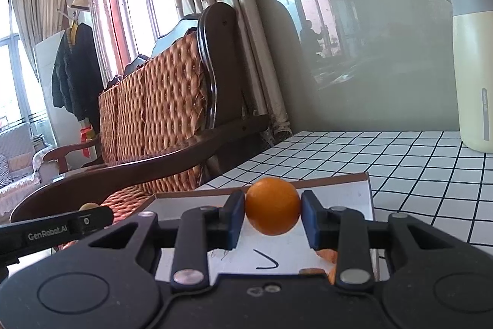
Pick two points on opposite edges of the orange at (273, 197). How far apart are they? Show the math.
Real size ≈ 2.7 cm
Edge pixels: (273, 177), (273, 235)
Apparent size = 235 - 177 = 58 px
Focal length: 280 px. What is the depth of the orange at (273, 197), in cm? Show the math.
Distance = focal length * real size / apparent size = 280 * 2.7 / 58 = 13.0 cm
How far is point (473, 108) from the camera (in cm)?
35.1
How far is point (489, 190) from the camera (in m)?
0.270
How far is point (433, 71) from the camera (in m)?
0.498
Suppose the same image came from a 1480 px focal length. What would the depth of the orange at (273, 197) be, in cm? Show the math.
Distance = focal length * real size / apparent size = 1480 * 2.7 / 58 = 68.9 cm
